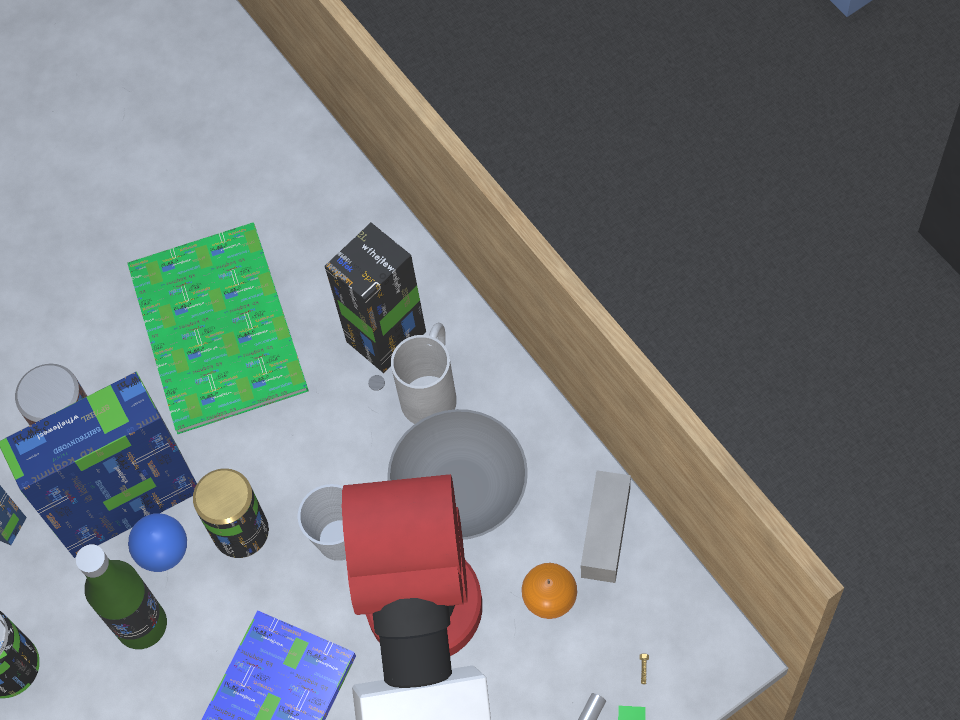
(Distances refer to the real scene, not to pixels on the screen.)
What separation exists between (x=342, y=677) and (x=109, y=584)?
0.943ft

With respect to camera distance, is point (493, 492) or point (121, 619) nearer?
point (121, 619)

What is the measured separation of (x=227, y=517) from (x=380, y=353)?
283 millimetres

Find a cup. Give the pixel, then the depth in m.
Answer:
(324, 520), 2.116 m

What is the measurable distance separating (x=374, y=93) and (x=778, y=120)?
1.177 meters

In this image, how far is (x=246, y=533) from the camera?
2.059m

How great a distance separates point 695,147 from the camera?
3.143 metres

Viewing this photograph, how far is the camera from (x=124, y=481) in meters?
2.037

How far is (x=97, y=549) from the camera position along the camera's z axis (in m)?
1.888

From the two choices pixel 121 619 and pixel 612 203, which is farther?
pixel 612 203

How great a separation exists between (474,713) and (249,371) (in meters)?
0.563

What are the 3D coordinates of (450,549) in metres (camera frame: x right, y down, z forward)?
(-0.029, 0.185, 1.794)

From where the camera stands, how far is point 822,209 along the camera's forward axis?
3078mm

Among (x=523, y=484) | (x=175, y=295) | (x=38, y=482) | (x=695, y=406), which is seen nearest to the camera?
(x=38, y=482)

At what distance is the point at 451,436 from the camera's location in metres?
2.152

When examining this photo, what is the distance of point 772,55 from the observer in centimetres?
321.2

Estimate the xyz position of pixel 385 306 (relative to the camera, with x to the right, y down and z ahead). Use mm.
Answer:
(-107, -61, 2086)

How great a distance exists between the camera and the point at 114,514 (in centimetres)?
209.2

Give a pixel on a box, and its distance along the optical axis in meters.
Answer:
(99, 465), 1.976 meters
